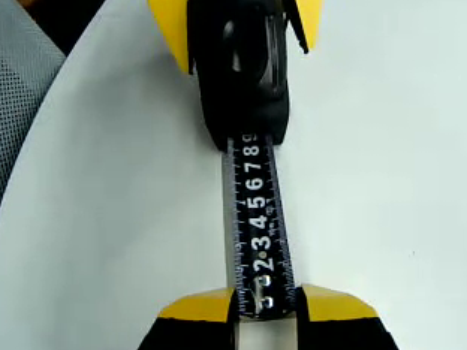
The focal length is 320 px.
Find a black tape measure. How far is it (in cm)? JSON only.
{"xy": [262, 252], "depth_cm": 12.7}
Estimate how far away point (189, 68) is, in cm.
16.3
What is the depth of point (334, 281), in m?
0.13
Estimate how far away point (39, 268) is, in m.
0.13
